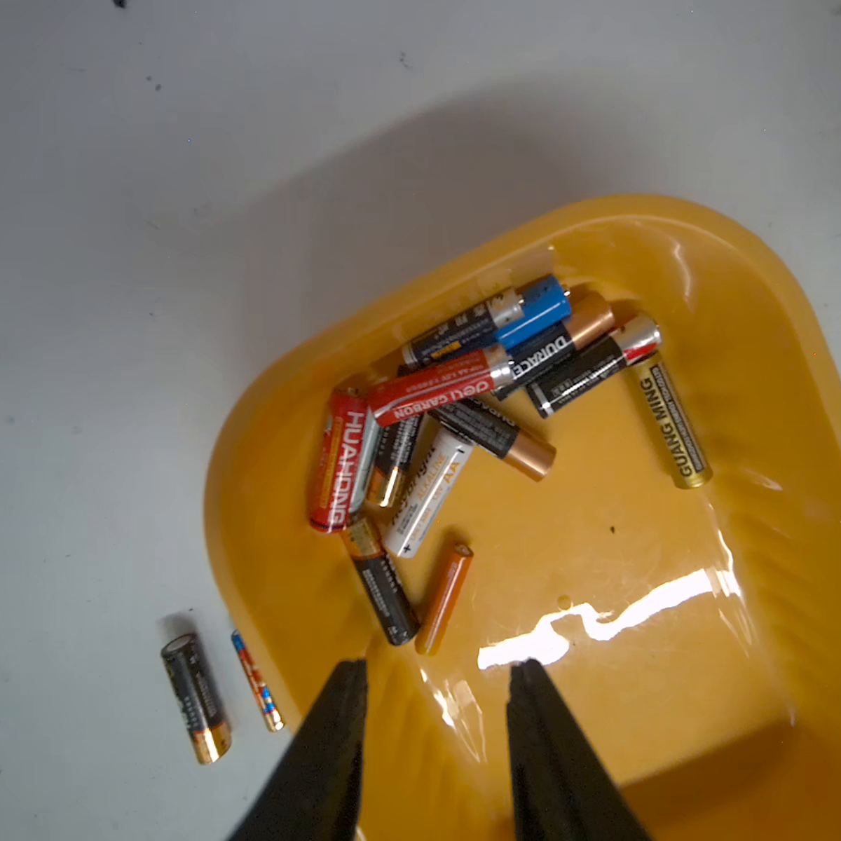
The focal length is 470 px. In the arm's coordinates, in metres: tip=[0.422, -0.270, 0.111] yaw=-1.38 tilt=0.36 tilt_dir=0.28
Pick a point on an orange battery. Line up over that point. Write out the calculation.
Orange battery: pixel (443, 600)
Going straight down, the gripper lands at: (449, 521)
Error right in the image ≈ -0.002 m
Error up in the image ≈ -0.027 m
Image right, in the arm's axes = (cos(yaw), sin(yaw)) = (cos(-1.38), sin(-1.38)) = (0.190, -0.982)
Image up, in the arm's axes = (-sin(yaw), cos(yaw)) = (0.982, 0.190)
Move = error right · image right + error up · image up = -0.002 · (0.190, -0.982) + (-0.027) · (0.982, 0.190) = (-0.027, -0.003) m
Target = tip + move = (0.422, -0.270) + (-0.027, -0.003) = (0.395, -0.273) m
Distance to move = √((-0.027)² + (-0.003)²) = 0.027 m
Lined up to begin with (within 0.02 m)? 0.027 ≥ 0.02, so no
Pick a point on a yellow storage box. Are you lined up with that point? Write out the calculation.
Yellow storage box: pixel (720, 583)
Going straight down, the gripper lands at: (449, 521)
Error right in the image ≈ 0.104 m
Error up in the image ≈ -0.023 m
Image right, in the arm's axes = (cos(yaw), sin(yaw)) = (cos(-1.38), sin(-1.38)) = (0.190, -0.982)
Image up, in the arm's axes = (-sin(yaw), cos(yaw)) = (0.982, 0.190)
Move = error right · image right + error up · image up = 0.104 · (0.190, -0.982) + (-0.023) · (0.982, 0.190) = (-0.003, -0.106) m
Target = tip + move = (0.422, -0.270) + (-0.003, -0.106) = (0.419, -0.376) m
Distance to move = √((-0.003)² + (-0.106)²) = 0.106 m
Lined up (within 0.02 m)? 0.106 ≥ 0.02, so no
